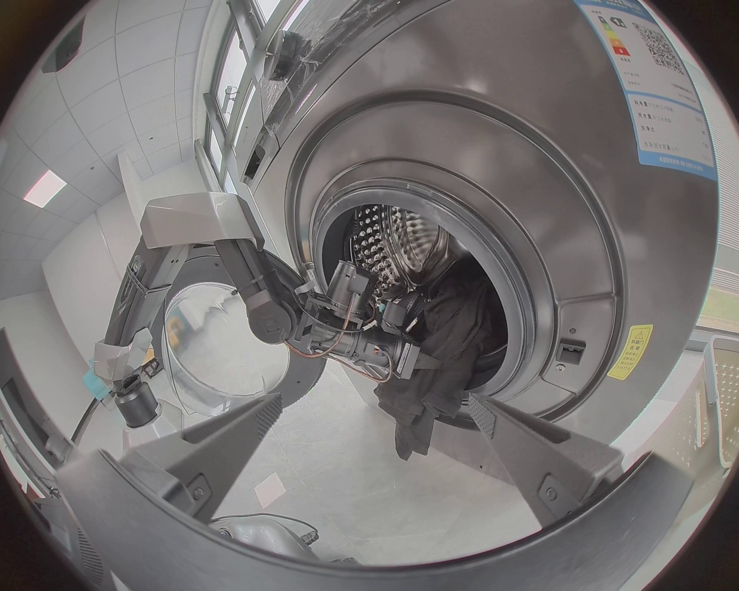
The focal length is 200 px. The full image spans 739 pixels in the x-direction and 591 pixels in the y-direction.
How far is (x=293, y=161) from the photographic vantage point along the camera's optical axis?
21.0cm

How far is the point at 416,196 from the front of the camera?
0.472ft

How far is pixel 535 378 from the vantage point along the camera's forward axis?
0.487 feet

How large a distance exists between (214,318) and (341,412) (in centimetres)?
54.1

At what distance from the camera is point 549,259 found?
4.00 inches

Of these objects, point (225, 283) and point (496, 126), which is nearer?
point (496, 126)

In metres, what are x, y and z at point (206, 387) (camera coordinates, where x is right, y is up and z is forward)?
(-0.414, -0.236, 0.390)

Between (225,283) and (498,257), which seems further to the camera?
(225,283)

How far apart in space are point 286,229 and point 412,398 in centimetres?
34.1

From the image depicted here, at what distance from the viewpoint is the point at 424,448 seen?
25.5 centimetres

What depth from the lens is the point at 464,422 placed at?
0.28 m

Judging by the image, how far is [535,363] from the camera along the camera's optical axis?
5.61 inches

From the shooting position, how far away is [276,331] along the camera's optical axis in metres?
0.22

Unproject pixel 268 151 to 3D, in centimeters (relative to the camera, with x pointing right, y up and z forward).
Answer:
(-14.1, 20.2, 22.4)

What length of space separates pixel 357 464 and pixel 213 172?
13.867ft

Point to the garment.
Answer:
[454, 331]

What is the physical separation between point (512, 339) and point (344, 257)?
292mm
